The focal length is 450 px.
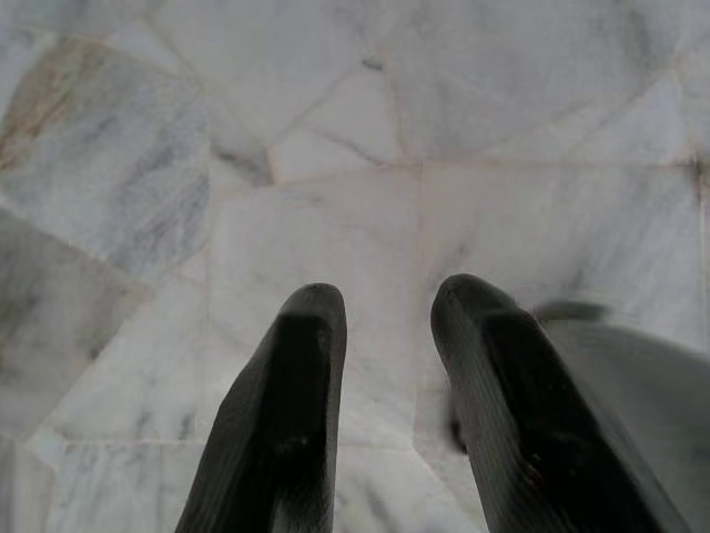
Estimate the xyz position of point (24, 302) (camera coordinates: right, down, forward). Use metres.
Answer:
(-0.581, 0.060, 0.784)

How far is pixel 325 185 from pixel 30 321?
0.568 metres

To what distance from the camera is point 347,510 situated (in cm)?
65.8

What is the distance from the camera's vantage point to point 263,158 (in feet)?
2.302

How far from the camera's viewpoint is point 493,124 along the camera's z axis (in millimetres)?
653

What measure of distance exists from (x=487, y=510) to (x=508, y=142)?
0.645 m

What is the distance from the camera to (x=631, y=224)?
2.034ft

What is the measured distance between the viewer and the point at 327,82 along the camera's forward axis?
692 mm

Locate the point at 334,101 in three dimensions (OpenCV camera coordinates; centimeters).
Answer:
(-3.7, -25.3, 68.9)

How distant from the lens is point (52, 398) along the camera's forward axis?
759 millimetres

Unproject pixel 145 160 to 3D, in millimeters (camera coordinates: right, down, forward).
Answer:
(-349, -176, 740)

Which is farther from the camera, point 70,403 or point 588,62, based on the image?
point 70,403

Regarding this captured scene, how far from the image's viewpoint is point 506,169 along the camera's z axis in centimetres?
64.6

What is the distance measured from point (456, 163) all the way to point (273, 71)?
1.055ft

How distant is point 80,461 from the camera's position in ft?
2.424

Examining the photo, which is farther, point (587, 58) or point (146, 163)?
point (146, 163)

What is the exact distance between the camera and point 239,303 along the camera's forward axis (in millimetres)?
699

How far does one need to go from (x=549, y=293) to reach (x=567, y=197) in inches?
5.42

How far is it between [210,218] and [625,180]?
2.001 ft

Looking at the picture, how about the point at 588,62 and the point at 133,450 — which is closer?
the point at 588,62

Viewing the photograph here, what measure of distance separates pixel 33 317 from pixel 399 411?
0.644 metres
